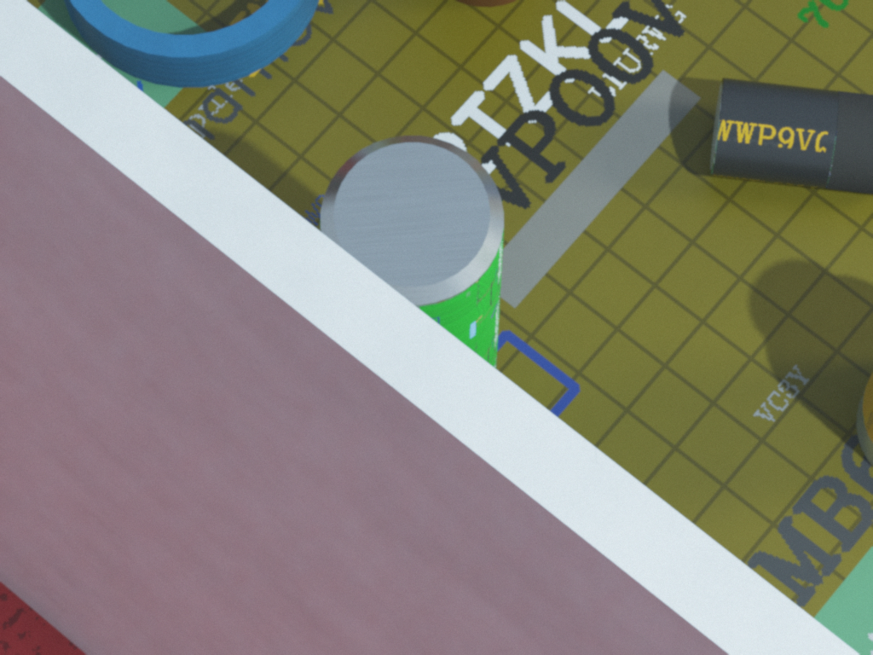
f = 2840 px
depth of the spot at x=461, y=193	81.8 cm
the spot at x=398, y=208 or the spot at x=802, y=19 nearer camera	the spot at x=398, y=208
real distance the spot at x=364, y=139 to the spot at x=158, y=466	14.2 cm
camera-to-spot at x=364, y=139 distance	97.1 cm
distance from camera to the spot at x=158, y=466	101.3 cm
